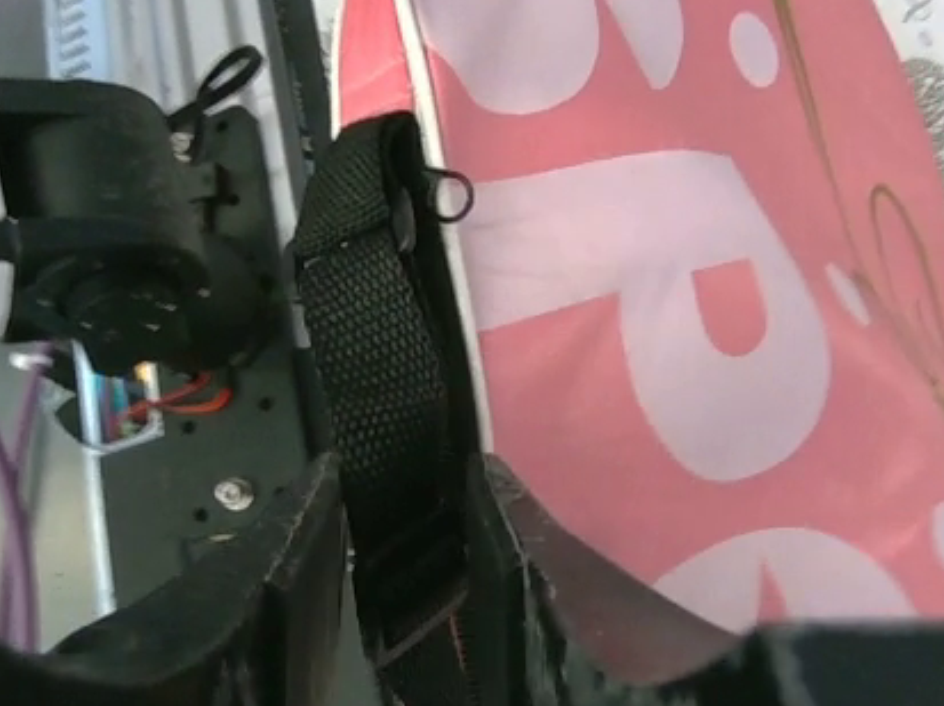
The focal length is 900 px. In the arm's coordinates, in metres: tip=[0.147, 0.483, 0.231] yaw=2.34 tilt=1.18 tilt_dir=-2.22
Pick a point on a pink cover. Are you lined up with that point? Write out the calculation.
Pink cover: pixel (709, 259)
Spot straight below the gripper: (400, 478)
Error right in the image ≈ 0.051 m
Error up in the image ≈ 0.052 m
Image right, in the arm's axes = (cos(yaw), sin(yaw)) = (cos(2.34), sin(2.34)) = (-0.696, 0.718)
Image up, in the arm's axes = (-sin(yaw), cos(yaw)) = (-0.718, -0.696)
Move = error right * image right + error up * image up = 0.051 * (-0.696, 0.718) + 0.052 * (-0.718, -0.696) = (-0.073, 0.000) m
New position = tip + move = (0.147, 0.483) + (-0.073, 0.000) = (0.074, 0.483) m
Distance to move = sqrt((-0.073)^2 + 0.000^2) = 0.073 m
Lined up (within 0.02 m)? 0.073 >= 0.02, so no
